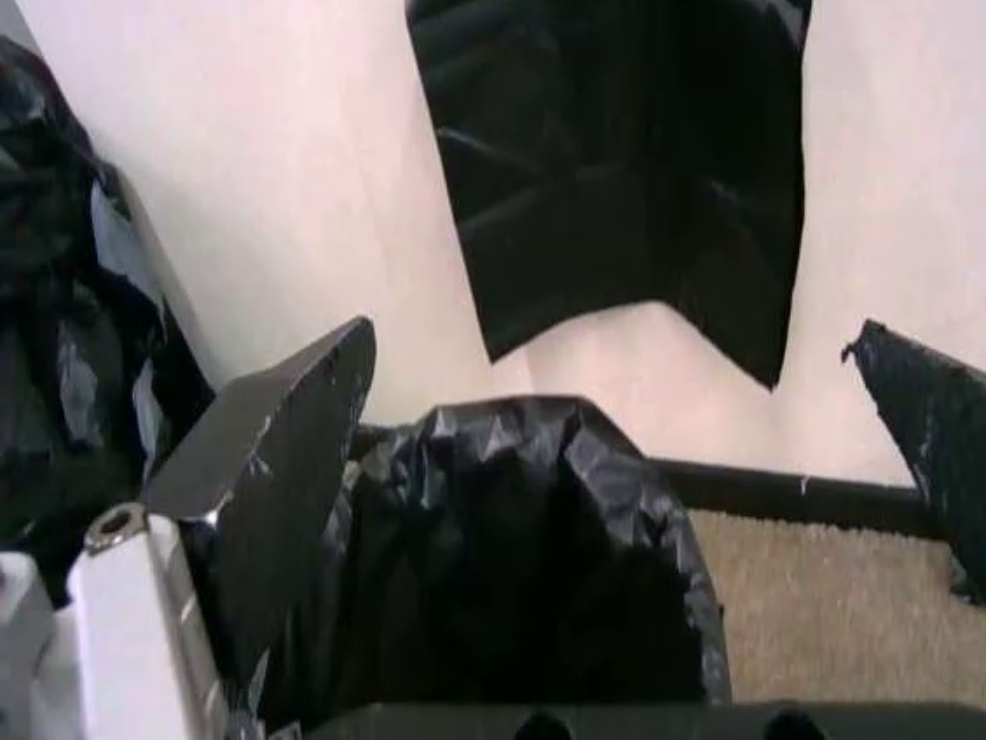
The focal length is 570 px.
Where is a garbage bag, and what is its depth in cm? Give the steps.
Position in the image: (611, 46)
Opposite edges: (435, 127), (800, 145)
Apparent size = √((800 - 435)² + (145 - 127)²) = 365 px
True size ≈ 25.3 cm
Distance = focal length × true size / apparent size = 570 × 25.3 / 365 = 39.5 cm
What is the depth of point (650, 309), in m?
0.55
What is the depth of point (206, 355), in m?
0.75
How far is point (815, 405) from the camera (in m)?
0.55
